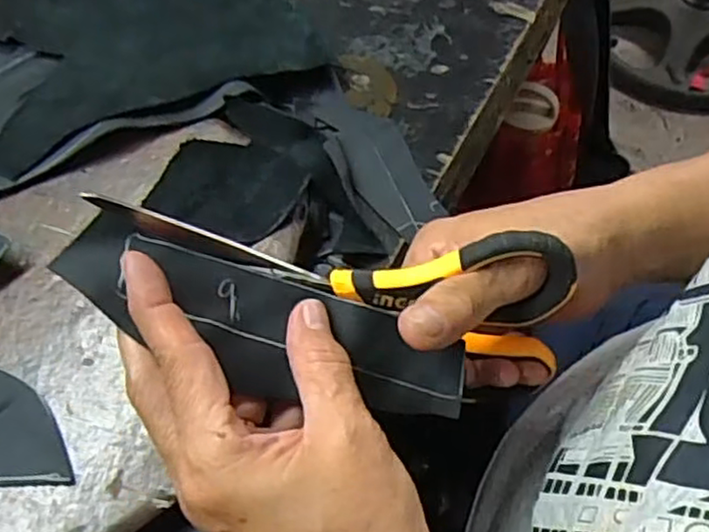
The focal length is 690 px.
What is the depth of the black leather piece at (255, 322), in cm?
26.6
